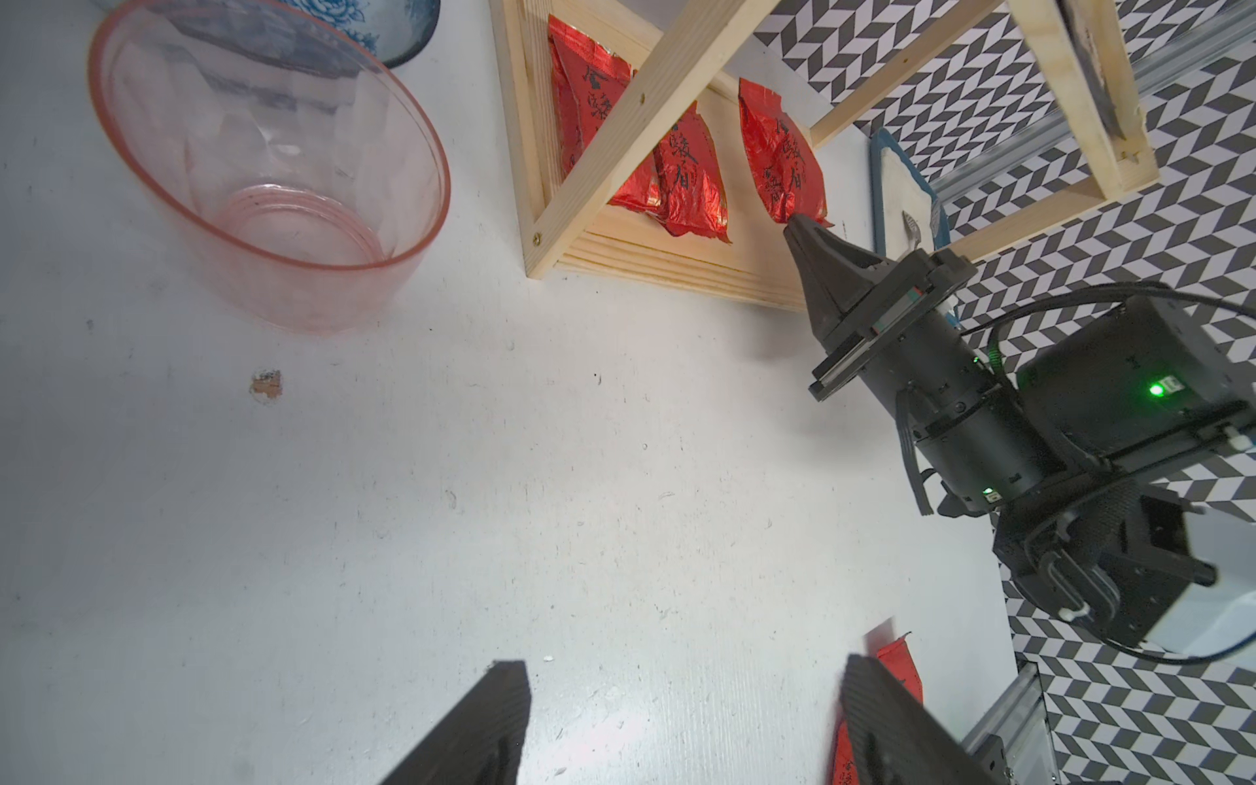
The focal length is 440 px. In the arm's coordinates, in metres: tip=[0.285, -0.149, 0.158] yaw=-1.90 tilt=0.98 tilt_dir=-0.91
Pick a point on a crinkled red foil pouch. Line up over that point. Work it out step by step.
Crinkled red foil pouch: at (695, 203)
Where the gripper would land: (469, 613)
Gap right in the image ≈ 0.095 m
Gap up in the image ≈ 0.228 m
Image right, in the arm's axes = (cos(yaw), sin(yaw)) = (cos(-1.90), sin(-1.90)) = (-0.323, -0.946)
Image up, in the arm's axes = (-sin(yaw), cos(yaw)) = (0.946, -0.323)
Move = gap right · image right + gap up · image up = 0.095 · (-0.323, -0.946) + 0.228 · (0.946, -0.323) = (0.185, -0.164) m
New position = tip + move = (0.285, -0.149) + (0.185, -0.164) = (0.470, -0.313) m
Distance to move = √(0.185² + (-0.164)²) = 0.247 m
Already lined up (within 0.02 m)? 0.247 ≥ 0.02, so no
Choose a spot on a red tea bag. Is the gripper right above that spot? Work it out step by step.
Red tea bag: at (787, 173)
Where the gripper would land: (469, 613)
Gap right in the image ≈ 0.150 m
Gap up in the image ≈ 0.259 m
Image right, in the arm's axes = (cos(yaw), sin(yaw)) = (cos(-1.90), sin(-1.90)) = (-0.323, -0.946)
Image up, in the arm's axes = (-sin(yaw), cos(yaw)) = (0.946, -0.323)
Move = gap right · image right + gap up · image up = 0.150 · (-0.323, -0.946) + 0.259 · (0.946, -0.323) = (0.197, -0.226) m
New position = tip + move = (0.285, -0.149) + (0.197, -0.226) = (0.482, -0.375) m
Distance to move = √(0.197² + (-0.226)²) = 0.300 m
Lined up (within 0.02 m)? 0.300 ≥ 0.02, so no
